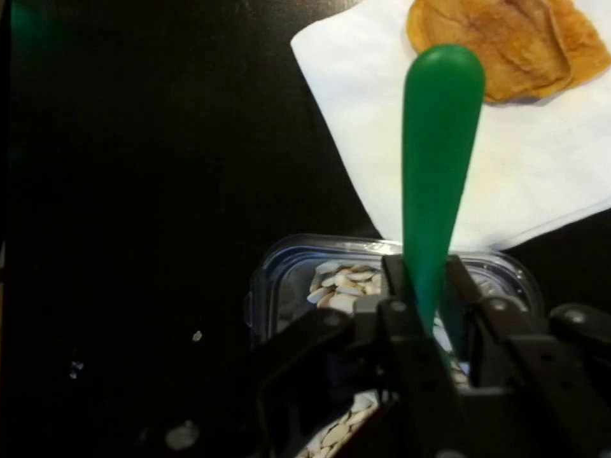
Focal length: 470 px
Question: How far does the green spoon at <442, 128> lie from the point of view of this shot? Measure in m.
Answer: 0.115 m

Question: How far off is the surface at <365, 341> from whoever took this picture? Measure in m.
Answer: 0.120 m

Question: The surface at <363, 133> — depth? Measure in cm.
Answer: 28.2 cm

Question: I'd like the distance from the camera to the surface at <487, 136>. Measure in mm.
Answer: 260 mm

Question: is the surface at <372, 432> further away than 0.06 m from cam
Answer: yes

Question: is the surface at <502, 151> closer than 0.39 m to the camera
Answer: yes

